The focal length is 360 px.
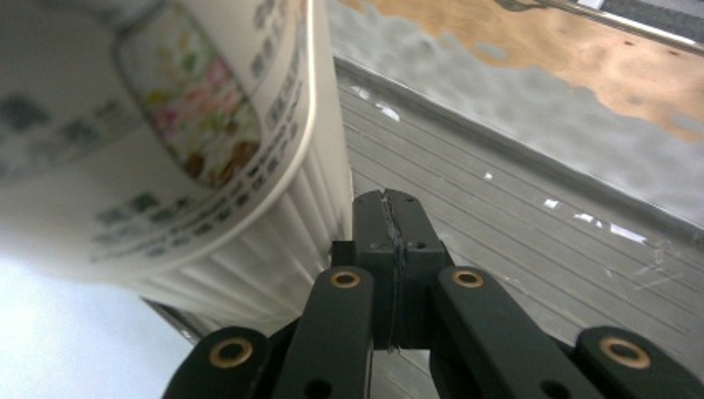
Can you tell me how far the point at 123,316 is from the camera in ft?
0.532

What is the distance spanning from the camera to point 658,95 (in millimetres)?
128

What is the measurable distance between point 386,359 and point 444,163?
0.319 feet

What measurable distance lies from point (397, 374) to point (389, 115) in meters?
0.128

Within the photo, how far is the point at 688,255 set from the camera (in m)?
0.155

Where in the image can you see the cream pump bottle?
[165, 125]

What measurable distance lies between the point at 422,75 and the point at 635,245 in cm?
12.7

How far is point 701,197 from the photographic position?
14.8cm

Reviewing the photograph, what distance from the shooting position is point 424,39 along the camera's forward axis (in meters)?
0.170

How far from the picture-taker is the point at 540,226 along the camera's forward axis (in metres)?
0.165

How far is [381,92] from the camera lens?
20.5cm

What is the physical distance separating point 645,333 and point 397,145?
0.133 metres

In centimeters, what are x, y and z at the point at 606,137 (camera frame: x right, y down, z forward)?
(11.0, -2.7, 15.3)

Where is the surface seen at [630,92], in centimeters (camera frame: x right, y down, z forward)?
(10.4, -4.0, 13.3)

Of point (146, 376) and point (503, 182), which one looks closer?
point (146, 376)

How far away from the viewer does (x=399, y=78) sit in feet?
0.667

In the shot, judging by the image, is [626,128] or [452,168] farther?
[452,168]
